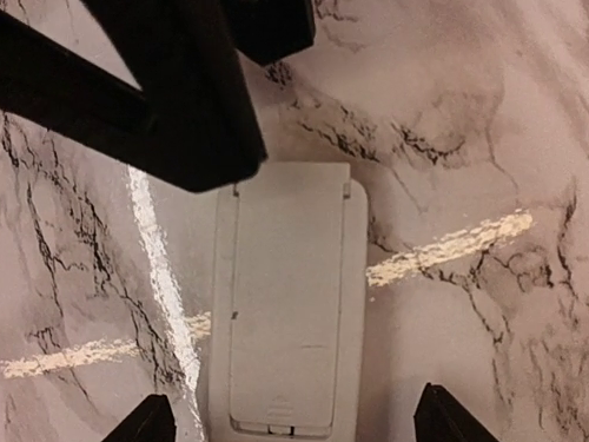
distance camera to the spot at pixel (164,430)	8.7 cm
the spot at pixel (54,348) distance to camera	11.5 cm
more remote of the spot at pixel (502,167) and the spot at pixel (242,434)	the spot at pixel (502,167)
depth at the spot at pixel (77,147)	12.2 cm
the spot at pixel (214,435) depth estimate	8.7 cm
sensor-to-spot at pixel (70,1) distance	13.1 cm
